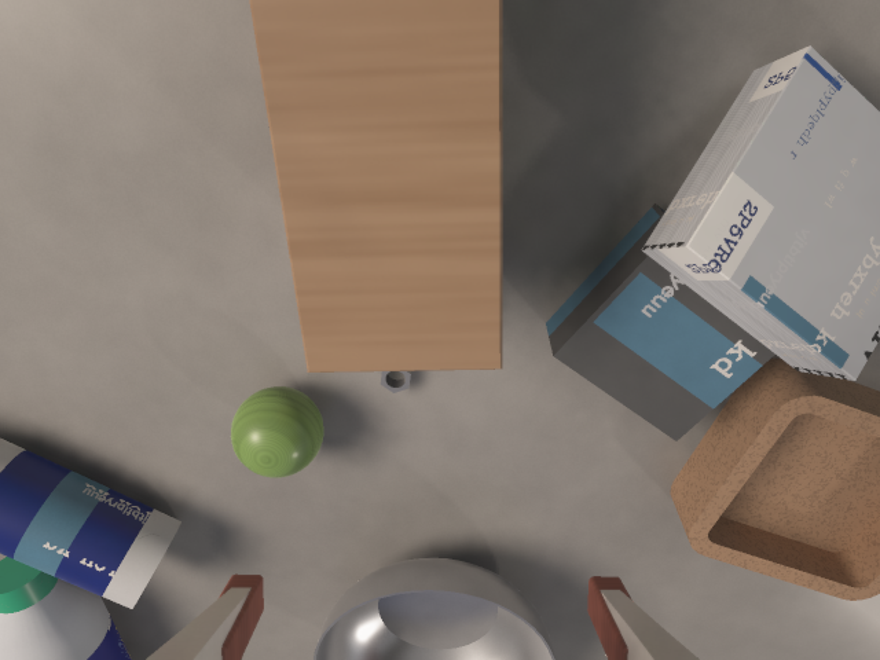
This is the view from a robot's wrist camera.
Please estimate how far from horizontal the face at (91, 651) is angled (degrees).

72

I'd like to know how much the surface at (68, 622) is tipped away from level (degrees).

73

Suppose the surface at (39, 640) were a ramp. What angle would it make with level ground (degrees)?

42

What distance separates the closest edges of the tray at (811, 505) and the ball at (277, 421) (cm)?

16.8

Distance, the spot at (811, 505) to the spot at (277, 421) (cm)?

25.1

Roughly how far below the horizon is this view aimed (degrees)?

63

